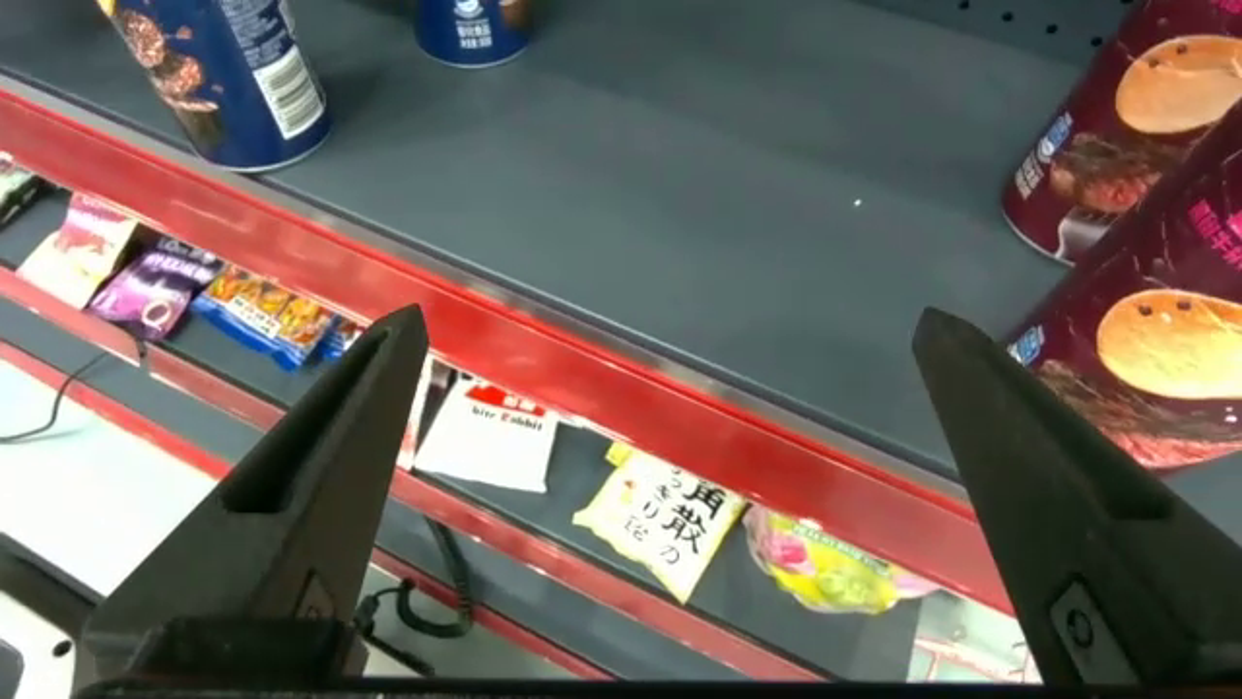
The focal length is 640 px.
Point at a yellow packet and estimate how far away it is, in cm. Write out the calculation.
Pixel: (670, 519)
Opposite edges: (606, 484), (715, 551)
Apparent size = sqrt((715 - 606)^2 + (551 - 484)^2) = 128 px
Actual size ≈ 12.1 cm
Distance from the camera = focal length * actual size / apparent size = 640 * 12.1 / 128 = 60.5 cm
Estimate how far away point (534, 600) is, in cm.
96.3
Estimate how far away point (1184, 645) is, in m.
0.064
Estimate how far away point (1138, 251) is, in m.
0.165
